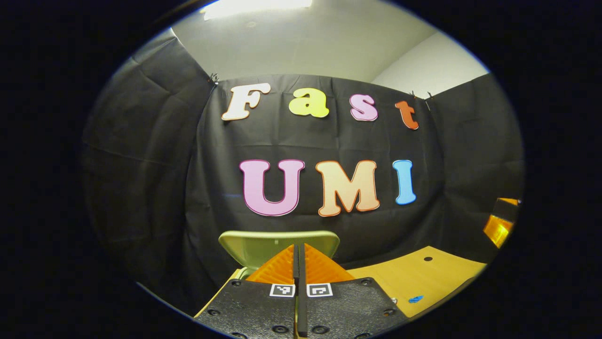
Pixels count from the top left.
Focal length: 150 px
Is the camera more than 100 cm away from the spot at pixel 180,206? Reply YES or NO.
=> NO
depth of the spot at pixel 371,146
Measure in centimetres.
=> ~72.9 cm
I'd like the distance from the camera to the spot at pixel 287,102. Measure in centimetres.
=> ~75.4 cm
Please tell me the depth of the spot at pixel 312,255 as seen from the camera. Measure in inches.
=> ~4.6 in
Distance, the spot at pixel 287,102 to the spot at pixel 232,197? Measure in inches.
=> ~25.0 in
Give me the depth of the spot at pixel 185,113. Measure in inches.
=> ~21.0 in
